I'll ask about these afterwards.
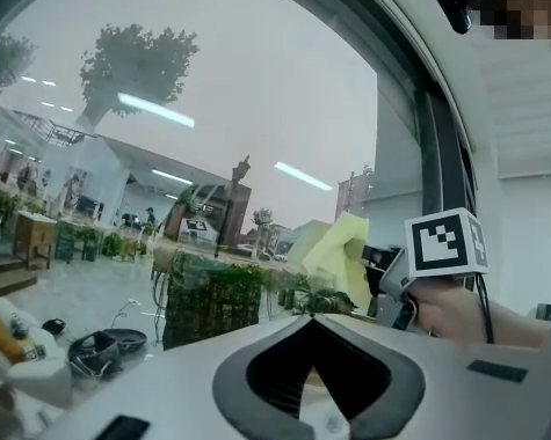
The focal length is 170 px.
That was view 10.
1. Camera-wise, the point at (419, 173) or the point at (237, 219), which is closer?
the point at (237, 219)
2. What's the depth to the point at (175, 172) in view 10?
0.427 metres
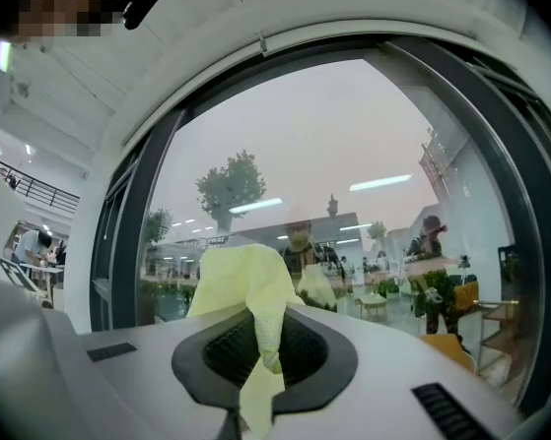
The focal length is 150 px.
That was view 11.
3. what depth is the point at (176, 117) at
0.903 metres
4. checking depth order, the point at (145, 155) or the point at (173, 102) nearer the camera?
the point at (173, 102)
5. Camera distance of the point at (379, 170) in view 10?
0.706 metres
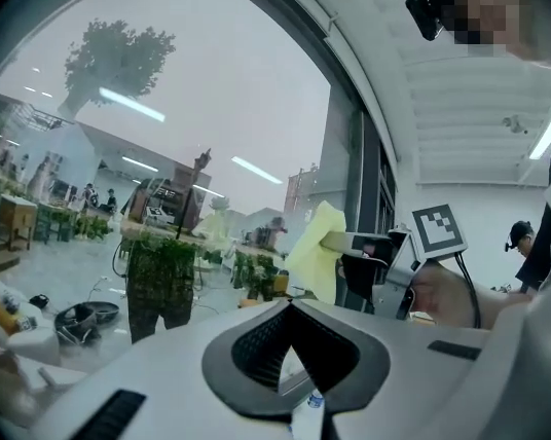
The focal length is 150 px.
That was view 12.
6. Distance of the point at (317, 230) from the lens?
0.219 metres
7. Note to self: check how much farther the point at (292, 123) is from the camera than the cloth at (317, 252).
0.585 metres
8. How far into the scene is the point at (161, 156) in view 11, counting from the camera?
0.800 metres
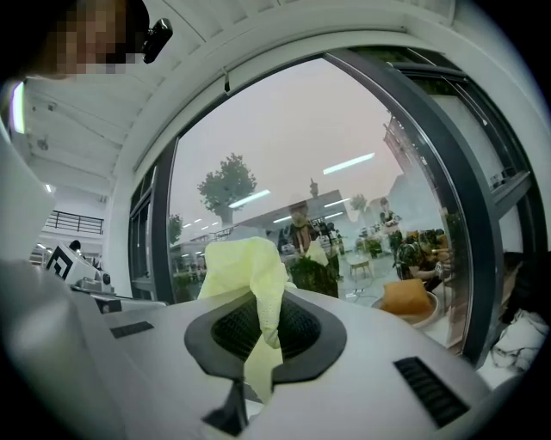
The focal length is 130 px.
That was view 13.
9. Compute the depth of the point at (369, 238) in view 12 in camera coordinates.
0.181 metres
